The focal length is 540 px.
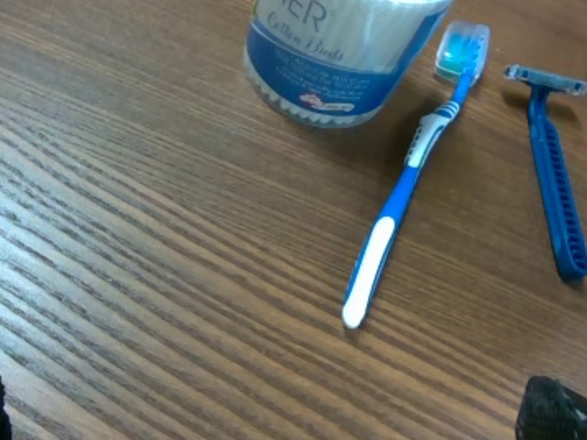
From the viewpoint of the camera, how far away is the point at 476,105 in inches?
11.15

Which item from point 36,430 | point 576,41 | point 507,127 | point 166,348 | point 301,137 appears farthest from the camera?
point 576,41

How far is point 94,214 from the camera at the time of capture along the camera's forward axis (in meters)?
0.201

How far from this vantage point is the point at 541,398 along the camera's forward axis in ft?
0.297

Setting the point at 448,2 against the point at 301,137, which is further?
the point at 301,137

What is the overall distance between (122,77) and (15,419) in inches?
5.71

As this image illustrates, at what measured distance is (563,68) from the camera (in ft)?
1.043

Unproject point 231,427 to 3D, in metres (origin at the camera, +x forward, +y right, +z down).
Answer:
(0.179, -0.021, 0.070)

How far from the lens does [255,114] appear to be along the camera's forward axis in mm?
243

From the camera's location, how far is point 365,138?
253 millimetres

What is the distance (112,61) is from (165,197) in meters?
0.074

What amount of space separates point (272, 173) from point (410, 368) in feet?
0.318

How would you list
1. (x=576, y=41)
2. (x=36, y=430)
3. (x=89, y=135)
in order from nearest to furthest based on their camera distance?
(x=36, y=430)
(x=89, y=135)
(x=576, y=41)

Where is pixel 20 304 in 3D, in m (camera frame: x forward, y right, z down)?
(0.179, -0.094, 0.029)

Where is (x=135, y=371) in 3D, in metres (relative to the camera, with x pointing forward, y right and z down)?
(0.179, -0.054, 0.052)

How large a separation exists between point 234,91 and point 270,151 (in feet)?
0.118

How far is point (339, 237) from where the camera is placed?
225 mm

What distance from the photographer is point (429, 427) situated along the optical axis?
197mm

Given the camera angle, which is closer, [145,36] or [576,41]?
[145,36]

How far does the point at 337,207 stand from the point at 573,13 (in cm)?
23.5

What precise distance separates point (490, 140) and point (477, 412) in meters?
0.136

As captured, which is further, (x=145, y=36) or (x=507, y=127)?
(x=507, y=127)

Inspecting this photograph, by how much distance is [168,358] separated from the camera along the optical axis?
18.4 cm
